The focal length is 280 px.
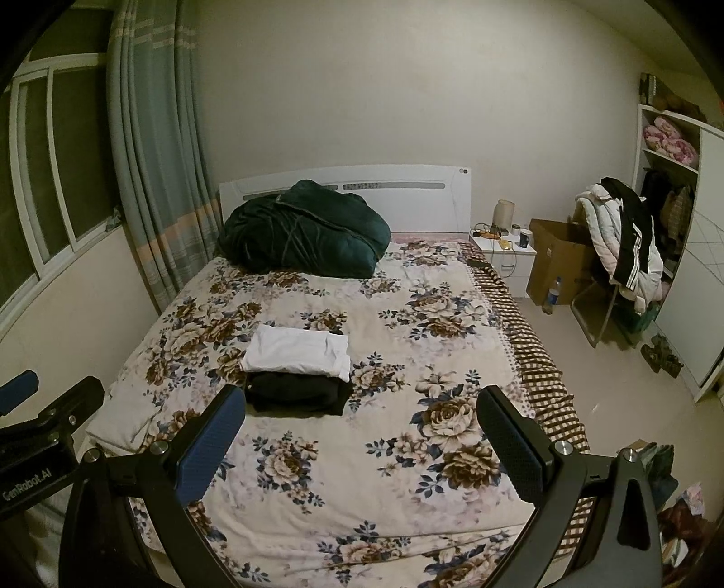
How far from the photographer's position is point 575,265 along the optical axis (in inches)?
64.28

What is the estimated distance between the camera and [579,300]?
1.793m

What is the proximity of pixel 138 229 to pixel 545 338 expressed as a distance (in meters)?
2.591

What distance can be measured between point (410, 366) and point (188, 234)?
1518 millimetres

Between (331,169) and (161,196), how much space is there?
43.15 inches

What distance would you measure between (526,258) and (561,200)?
2.192 ft

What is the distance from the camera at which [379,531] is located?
1.705 feet

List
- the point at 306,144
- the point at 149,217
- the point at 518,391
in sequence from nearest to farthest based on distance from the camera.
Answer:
1. the point at 518,391
2. the point at 149,217
3. the point at 306,144

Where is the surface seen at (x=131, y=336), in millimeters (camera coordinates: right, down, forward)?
(-1210, 162, 1102)

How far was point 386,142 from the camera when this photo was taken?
5.270ft

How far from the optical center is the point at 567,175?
1.586 meters

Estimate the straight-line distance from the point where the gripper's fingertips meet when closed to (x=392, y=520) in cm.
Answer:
64.4

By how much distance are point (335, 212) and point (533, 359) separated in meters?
1.225

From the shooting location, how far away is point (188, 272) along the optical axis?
1496 mm

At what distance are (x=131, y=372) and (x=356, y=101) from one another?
6.365 ft

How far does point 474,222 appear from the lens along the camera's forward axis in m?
1.909

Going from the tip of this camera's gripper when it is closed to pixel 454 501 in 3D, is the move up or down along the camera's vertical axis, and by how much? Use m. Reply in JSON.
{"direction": "down", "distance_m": 0.466}

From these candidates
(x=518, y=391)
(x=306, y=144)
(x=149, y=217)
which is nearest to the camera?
(x=518, y=391)

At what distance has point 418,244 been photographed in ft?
5.681

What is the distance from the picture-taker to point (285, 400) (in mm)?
775

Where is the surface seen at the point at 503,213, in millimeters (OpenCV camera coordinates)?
(1032, -674, 1795)

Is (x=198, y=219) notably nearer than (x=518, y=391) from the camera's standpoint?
No

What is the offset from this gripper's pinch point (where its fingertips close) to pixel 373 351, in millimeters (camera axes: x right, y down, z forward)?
(37, 127, 879)

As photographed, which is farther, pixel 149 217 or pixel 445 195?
pixel 445 195

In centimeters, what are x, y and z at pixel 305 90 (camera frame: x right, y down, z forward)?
(-36.7, -138.6, 139.3)

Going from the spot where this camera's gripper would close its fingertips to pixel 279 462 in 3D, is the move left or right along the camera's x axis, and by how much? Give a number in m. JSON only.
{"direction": "left", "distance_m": 0.232}

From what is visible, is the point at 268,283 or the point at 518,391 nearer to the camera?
the point at 518,391
